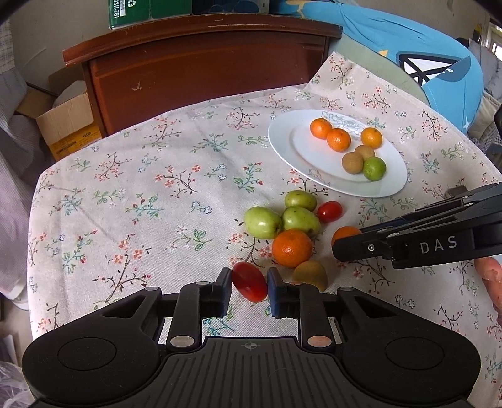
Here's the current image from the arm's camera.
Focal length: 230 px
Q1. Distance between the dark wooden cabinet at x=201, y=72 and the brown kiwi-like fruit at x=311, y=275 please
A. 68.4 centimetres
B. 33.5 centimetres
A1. B.

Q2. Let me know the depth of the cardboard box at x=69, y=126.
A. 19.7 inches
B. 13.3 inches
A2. B.

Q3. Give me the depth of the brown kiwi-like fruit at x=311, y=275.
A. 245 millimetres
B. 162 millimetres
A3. B.

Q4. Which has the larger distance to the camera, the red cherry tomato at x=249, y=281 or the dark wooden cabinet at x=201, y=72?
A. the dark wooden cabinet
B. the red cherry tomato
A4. A.

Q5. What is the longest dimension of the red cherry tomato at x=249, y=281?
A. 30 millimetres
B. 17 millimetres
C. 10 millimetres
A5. A.

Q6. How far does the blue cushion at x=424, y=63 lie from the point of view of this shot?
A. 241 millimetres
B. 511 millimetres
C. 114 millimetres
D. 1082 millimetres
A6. A.

